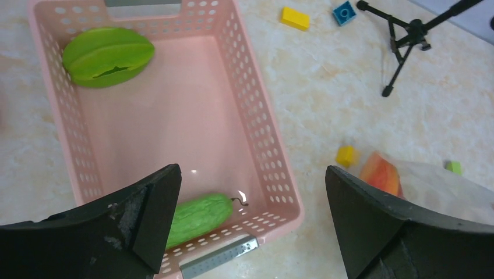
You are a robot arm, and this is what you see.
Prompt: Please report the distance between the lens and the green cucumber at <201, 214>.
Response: 28.4 cm.

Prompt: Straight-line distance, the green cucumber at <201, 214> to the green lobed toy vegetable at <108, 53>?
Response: 20.6 cm.

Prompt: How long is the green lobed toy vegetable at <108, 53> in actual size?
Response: 9.4 cm.

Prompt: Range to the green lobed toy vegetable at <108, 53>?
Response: 27.4 cm.

